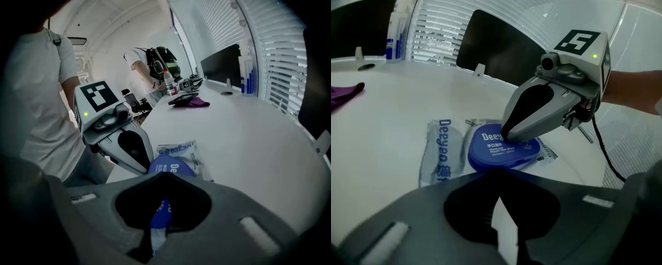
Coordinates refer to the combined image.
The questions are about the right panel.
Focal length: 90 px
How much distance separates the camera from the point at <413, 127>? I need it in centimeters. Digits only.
11.5

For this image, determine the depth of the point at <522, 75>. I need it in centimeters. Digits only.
43.3

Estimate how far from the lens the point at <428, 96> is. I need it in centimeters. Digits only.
16.7

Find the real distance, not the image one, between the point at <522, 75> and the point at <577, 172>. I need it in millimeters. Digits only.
491

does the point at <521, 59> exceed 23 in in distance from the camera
Nope

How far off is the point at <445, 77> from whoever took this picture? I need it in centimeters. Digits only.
25.0

